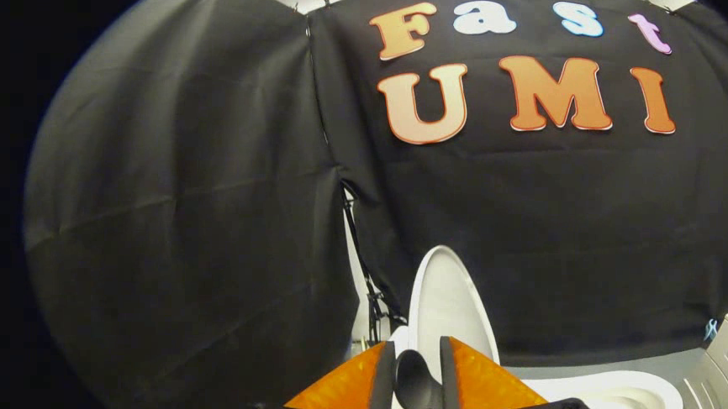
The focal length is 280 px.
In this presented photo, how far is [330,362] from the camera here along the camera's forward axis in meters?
0.948

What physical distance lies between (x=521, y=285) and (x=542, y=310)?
169 mm

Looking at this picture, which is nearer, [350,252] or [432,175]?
[432,175]

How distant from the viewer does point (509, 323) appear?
93.0 centimetres

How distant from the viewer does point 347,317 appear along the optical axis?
1.094 m

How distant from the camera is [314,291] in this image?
0.965 meters

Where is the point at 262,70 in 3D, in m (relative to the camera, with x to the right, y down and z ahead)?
(-0.379, -0.534, 0.812)

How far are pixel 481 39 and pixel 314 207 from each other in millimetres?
941

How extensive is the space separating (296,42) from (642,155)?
1.404 metres

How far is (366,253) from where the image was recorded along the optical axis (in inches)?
47.40

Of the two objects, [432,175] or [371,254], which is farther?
[371,254]

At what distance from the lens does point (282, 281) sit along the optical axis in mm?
846

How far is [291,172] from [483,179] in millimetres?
661

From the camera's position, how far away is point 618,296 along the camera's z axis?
2.198 ft

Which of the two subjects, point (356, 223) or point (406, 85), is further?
point (356, 223)

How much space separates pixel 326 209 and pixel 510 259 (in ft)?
2.404

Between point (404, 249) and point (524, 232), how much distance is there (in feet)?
1.686

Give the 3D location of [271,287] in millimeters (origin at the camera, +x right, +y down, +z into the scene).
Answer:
(-304, 289, 809)

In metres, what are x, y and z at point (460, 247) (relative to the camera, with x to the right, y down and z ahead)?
(0.355, 0.181, 0.965)

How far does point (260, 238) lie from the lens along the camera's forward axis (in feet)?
2.630

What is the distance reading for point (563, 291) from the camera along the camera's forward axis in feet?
2.592
